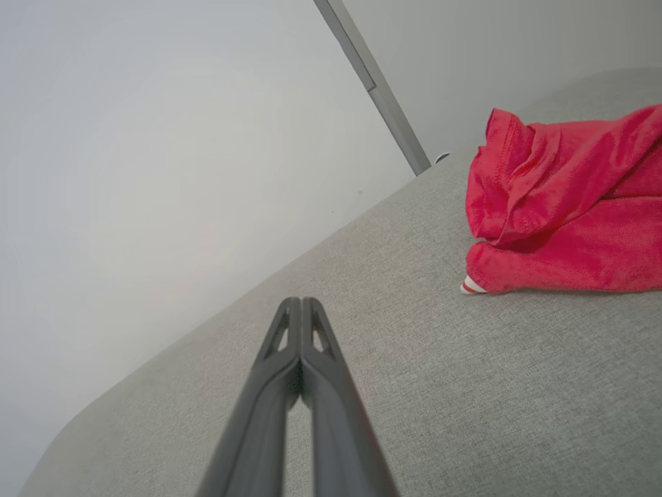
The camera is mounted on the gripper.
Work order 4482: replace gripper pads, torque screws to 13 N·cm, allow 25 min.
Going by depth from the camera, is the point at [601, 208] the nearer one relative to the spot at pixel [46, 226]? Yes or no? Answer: Yes.
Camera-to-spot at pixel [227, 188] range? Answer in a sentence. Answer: I'd estimate 652 mm.
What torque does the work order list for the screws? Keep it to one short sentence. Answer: The work order lists 13 N·cm for the screws.
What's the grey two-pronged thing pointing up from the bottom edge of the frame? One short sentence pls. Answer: It looks like the robot's gripper, with its fingers closed together.
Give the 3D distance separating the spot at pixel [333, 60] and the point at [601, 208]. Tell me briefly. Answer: Close to 491 mm.
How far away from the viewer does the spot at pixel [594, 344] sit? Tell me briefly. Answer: Roughly 182 mm.
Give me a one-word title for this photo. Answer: Fabric
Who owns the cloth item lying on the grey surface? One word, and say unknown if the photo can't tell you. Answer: Unknown
